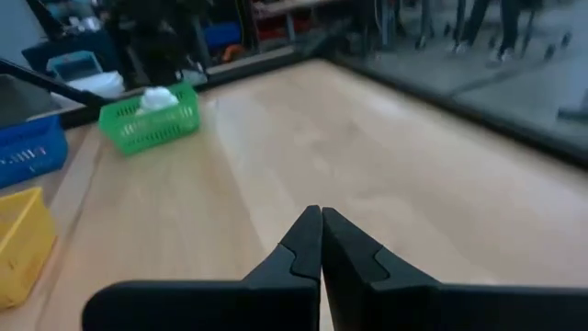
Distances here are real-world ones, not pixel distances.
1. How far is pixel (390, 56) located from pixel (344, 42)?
2.930 metres.
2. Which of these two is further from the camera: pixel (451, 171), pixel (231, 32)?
Pixel (231, 32).
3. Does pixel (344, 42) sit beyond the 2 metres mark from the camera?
No.
